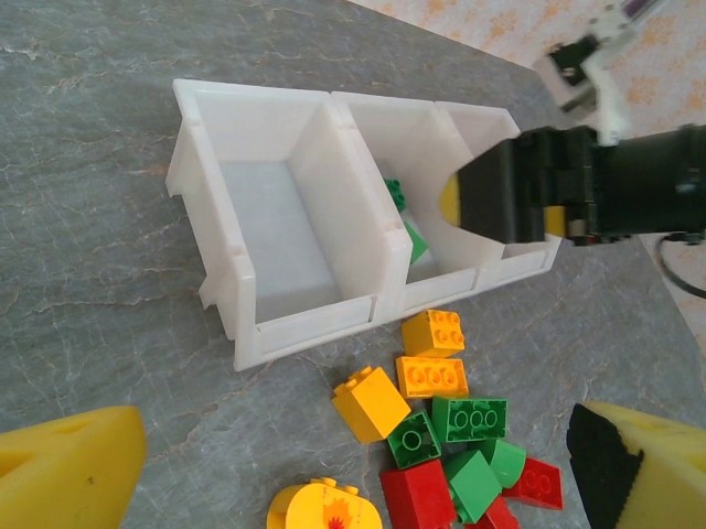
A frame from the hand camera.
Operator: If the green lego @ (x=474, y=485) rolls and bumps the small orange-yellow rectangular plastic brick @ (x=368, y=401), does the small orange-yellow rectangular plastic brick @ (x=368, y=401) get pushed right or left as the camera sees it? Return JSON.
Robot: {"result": "left"}
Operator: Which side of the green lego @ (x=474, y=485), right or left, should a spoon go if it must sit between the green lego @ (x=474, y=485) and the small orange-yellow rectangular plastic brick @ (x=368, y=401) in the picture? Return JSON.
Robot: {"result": "left"}
